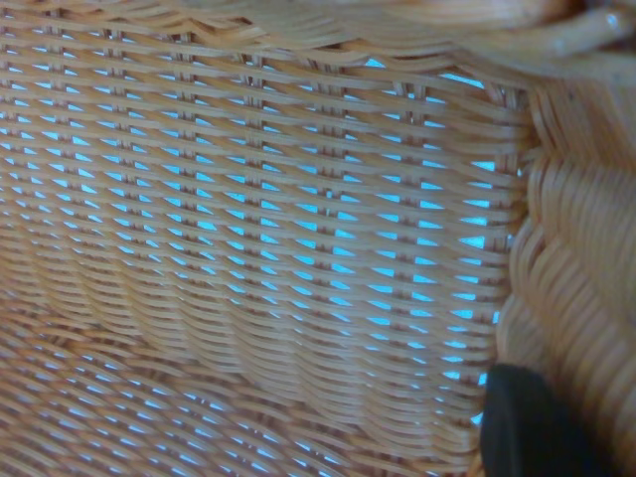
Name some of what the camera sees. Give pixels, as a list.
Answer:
- brown basket (299, 249)

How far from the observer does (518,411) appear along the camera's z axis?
0.334ft

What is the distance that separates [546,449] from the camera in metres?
0.090

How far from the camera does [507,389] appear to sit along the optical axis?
4.35 inches
